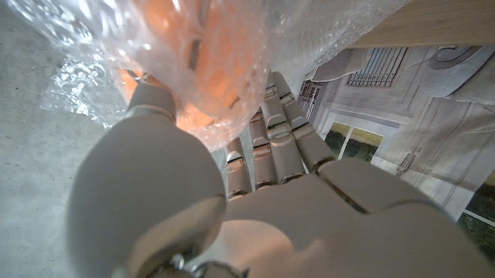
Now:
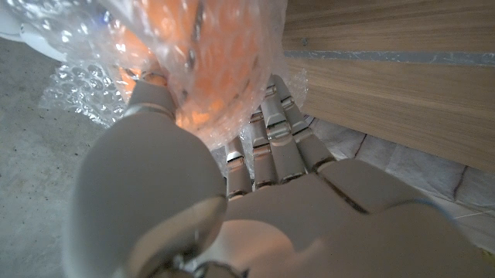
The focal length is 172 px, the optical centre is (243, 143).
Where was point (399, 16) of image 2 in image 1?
out of view
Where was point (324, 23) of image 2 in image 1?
out of view
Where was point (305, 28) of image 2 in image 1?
out of view
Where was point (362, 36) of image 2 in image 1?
out of view
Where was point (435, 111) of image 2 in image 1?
out of view
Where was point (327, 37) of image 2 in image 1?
out of view
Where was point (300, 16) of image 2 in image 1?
out of view
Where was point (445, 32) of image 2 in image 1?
out of view
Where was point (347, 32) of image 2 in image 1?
out of view
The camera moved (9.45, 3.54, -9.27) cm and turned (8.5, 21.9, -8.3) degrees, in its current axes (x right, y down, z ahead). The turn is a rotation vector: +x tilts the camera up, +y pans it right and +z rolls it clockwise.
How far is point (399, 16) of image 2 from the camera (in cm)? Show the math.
In image 1: out of view, so can't triangulate
Estimated depth ~ 20.8 cm
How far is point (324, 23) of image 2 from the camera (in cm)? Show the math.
In image 1: out of view, so can't triangulate
Estimated depth ~ 27.5 cm
